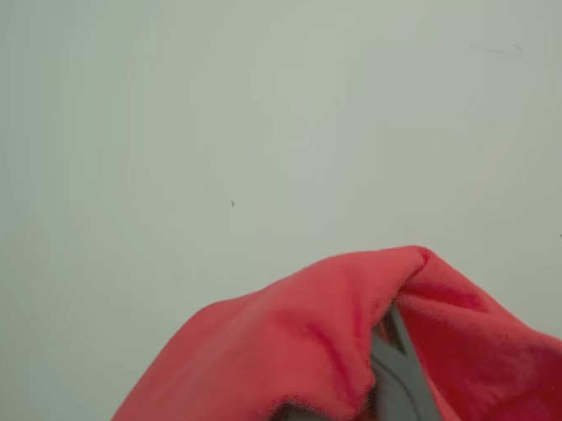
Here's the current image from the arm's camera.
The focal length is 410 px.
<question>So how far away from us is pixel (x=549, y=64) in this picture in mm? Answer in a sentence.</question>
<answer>Pixel (x=549, y=64) sits 597 mm from the camera.</answer>
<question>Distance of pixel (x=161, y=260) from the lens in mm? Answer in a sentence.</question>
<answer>The camera sees pixel (x=161, y=260) at a depth of 642 mm.</answer>
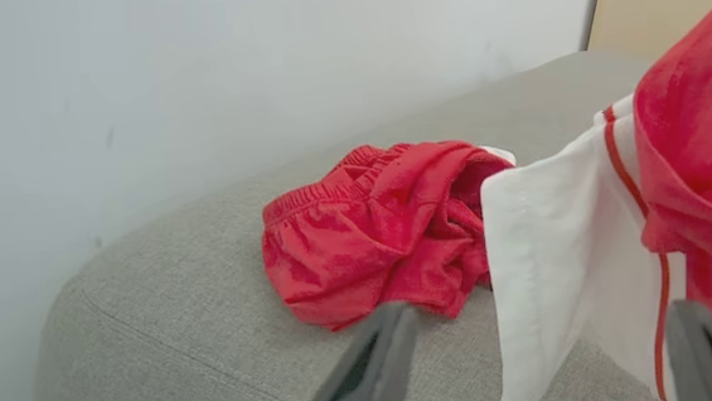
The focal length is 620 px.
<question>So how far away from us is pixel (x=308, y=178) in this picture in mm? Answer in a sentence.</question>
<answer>Pixel (x=308, y=178) sits 549 mm from the camera.</answer>
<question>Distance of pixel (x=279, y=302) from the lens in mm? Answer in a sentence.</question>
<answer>The camera sees pixel (x=279, y=302) at a depth of 413 mm.</answer>
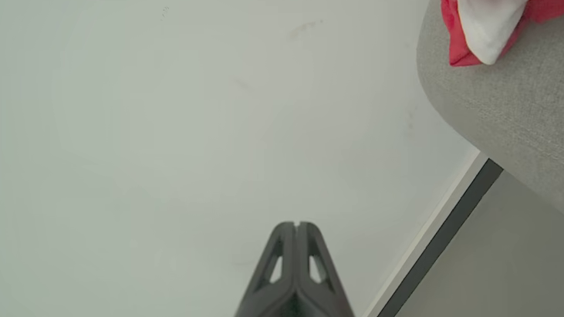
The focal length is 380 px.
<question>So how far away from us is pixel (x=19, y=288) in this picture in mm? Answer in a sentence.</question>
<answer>Pixel (x=19, y=288) sits 711 mm from the camera.</answer>
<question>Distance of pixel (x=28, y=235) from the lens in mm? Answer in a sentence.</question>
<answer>The camera sees pixel (x=28, y=235) at a depth of 666 mm.</answer>
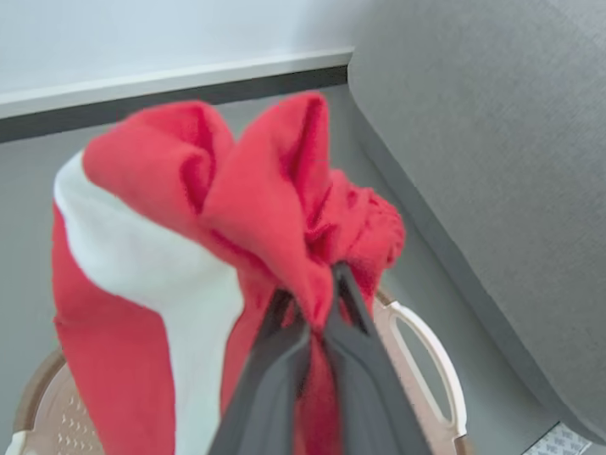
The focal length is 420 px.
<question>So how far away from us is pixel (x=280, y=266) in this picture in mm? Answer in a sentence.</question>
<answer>Pixel (x=280, y=266) sits 83 mm from the camera.</answer>
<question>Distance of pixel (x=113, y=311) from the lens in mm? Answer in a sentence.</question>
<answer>The camera sees pixel (x=113, y=311) at a depth of 113 mm.</answer>
